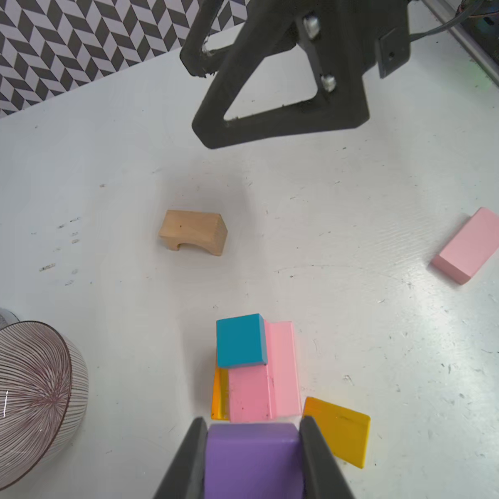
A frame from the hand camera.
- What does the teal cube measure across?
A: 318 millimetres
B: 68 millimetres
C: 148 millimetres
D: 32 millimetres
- D
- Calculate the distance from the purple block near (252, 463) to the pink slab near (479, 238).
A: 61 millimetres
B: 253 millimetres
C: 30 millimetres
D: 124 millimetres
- B
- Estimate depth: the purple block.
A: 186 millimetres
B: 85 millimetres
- B
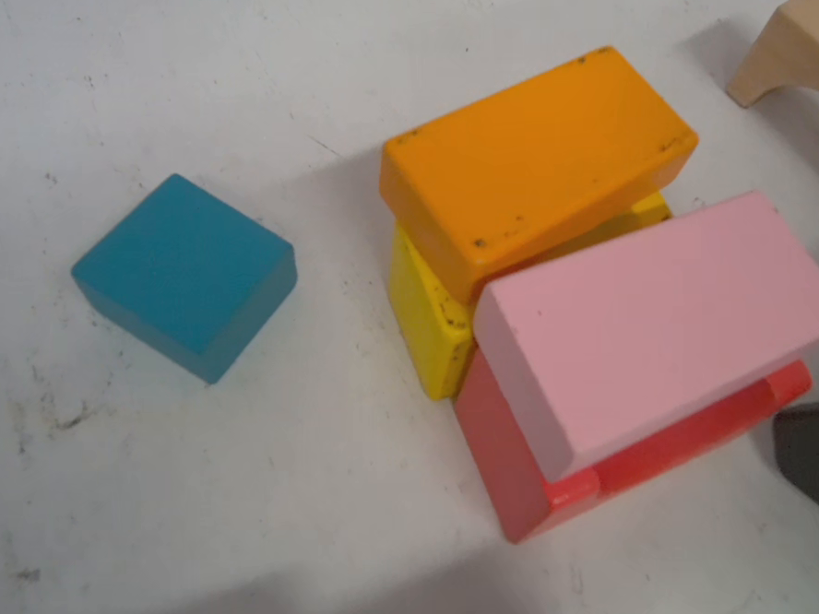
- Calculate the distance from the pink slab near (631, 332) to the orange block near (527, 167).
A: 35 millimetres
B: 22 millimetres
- A
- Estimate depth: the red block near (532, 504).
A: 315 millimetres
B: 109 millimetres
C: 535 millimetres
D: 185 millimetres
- B
